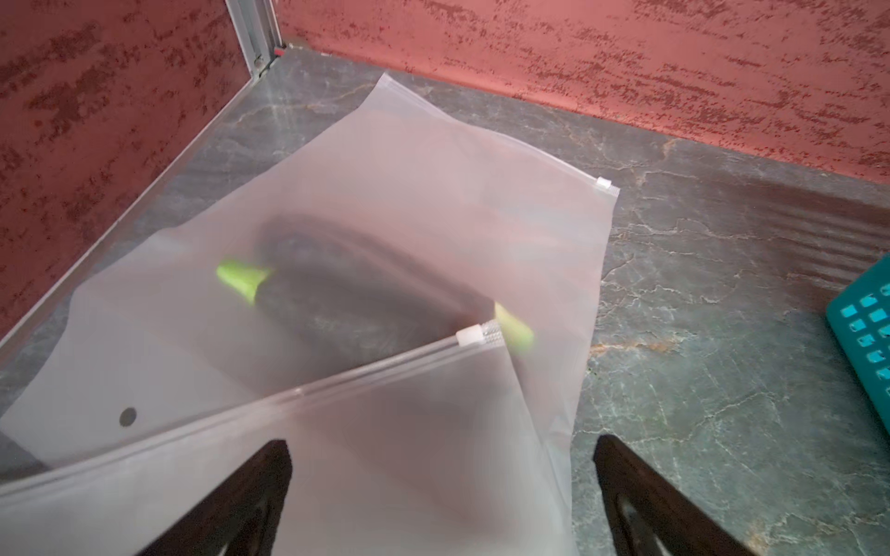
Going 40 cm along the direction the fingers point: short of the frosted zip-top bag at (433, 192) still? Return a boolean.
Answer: False
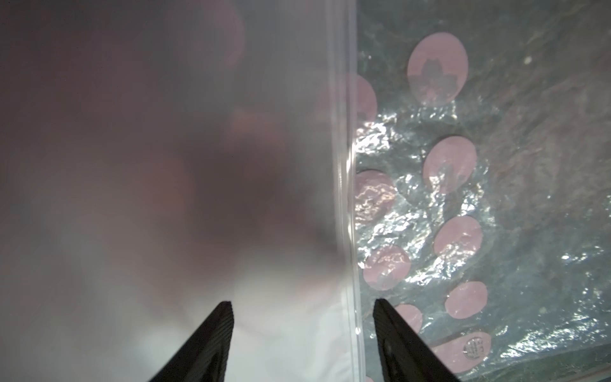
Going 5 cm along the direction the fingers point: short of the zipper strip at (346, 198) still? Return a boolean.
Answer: False
